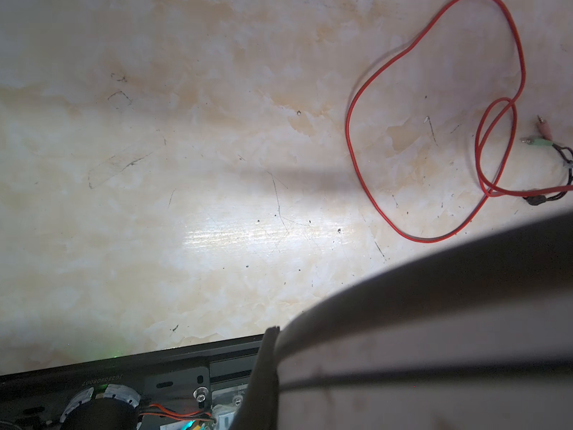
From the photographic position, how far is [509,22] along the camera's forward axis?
245 millimetres

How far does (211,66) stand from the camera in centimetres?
18.7

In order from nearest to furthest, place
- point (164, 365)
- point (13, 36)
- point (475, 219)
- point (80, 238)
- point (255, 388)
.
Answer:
point (255, 388) → point (13, 36) → point (80, 238) → point (164, 365) → point (475, 219)

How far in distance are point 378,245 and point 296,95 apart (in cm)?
18.5

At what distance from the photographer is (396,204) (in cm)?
27.9

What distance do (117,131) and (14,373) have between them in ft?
0.756

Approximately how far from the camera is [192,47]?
0.180 m

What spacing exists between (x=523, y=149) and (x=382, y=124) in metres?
0.216

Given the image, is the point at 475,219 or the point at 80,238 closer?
the point at 80,238

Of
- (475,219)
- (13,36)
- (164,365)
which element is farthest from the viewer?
(475,219)

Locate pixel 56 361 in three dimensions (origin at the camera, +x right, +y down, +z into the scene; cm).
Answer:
(-21.7, 12.8, 23.0)

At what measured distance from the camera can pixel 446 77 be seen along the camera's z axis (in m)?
0.246

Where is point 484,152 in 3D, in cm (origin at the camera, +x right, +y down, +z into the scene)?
(24.1, -7.2, 29.1)

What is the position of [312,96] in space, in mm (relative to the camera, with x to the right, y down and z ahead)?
(23, -101, 216)

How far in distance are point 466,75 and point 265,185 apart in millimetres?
240

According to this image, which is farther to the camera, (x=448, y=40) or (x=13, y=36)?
(x=448, y=40)

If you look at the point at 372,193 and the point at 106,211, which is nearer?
the point at 106,211

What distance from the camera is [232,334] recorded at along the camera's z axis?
0.901 feet

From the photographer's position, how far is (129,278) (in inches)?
8.81

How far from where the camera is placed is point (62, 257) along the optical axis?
20.3cm

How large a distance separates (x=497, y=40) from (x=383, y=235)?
0.227 metres

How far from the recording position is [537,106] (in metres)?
0.292

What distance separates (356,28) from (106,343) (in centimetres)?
36.2
